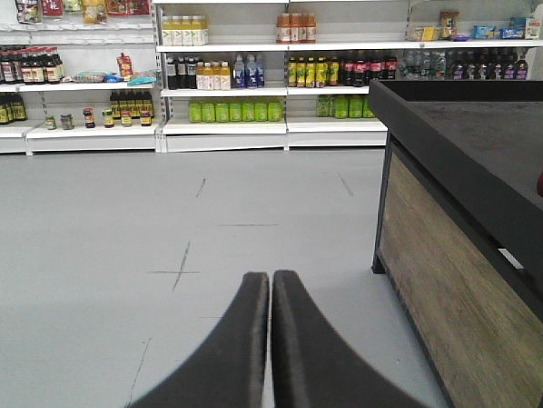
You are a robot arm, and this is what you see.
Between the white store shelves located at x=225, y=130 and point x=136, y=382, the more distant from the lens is the white store shelves located at x=225, y=130.
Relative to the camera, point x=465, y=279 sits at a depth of 100 centimetres.
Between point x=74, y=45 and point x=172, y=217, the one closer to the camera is point x=172, y=217.
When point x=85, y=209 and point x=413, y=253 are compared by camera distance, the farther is point x=85, y=209.
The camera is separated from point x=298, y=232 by 211 centimetres.
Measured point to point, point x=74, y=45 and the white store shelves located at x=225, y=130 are 125 centimetres apart.
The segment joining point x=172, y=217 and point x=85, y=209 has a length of 47 centimetres.
